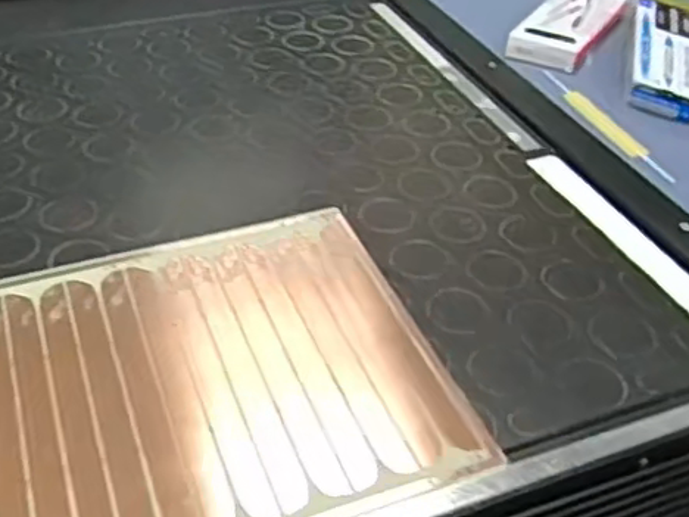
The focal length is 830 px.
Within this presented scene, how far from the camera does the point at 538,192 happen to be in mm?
665

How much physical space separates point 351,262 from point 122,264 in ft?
0.519

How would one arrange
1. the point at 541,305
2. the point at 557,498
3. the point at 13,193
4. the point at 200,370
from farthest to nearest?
the point at 13,193 → the point at 541,305 → the point at 200,370 → the point at 557,498

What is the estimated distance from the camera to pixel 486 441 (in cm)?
47.0

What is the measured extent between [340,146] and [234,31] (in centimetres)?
25.3

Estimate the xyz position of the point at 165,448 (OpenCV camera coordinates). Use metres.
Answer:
(-0.098, 0.104, 0.459)

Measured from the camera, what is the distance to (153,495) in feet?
1.428

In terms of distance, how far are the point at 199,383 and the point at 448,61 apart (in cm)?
47.9

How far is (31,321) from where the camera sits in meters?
0.526

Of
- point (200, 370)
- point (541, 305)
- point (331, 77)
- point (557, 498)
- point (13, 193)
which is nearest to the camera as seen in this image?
point (557, 498)

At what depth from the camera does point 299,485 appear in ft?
1.452

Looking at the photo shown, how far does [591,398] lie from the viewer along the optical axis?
19.69 inches

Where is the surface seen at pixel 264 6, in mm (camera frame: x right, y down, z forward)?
(-90, -283, 927)

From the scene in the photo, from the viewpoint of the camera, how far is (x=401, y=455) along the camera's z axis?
0.460 meters

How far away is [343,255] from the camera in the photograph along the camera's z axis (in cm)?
59.0

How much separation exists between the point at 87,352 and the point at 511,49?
53.1 centimetres

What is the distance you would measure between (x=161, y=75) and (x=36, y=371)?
380mm

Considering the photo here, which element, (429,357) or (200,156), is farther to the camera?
(200,156)

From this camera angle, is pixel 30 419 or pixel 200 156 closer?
pixel 30 419

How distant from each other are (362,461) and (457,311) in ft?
0.457

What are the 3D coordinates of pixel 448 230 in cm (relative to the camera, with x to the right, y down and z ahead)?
(7.6, -2.1, 61.7)

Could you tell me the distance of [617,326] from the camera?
54.4 centimetres

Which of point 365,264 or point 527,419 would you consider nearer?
point 527,419
